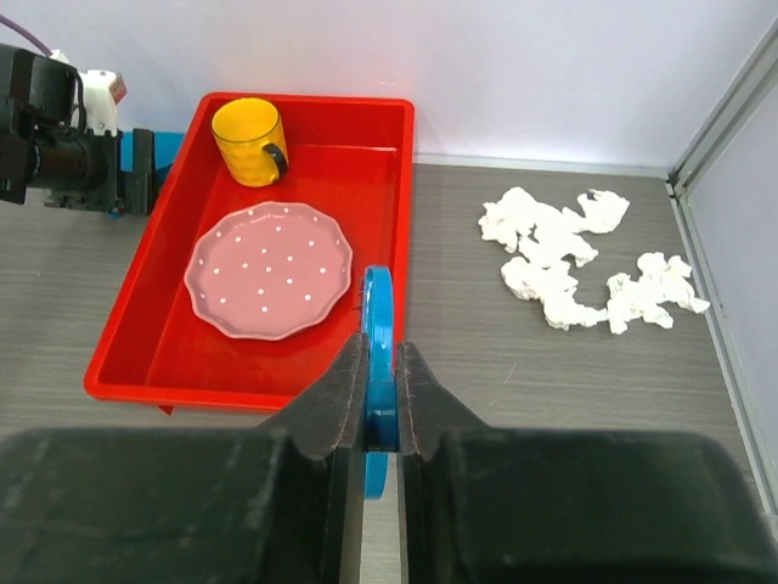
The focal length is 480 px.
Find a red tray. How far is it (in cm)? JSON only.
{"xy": [161, 358], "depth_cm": 52.8}
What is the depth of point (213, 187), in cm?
64.6
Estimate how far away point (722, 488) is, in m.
0.03
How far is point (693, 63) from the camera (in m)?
0.56
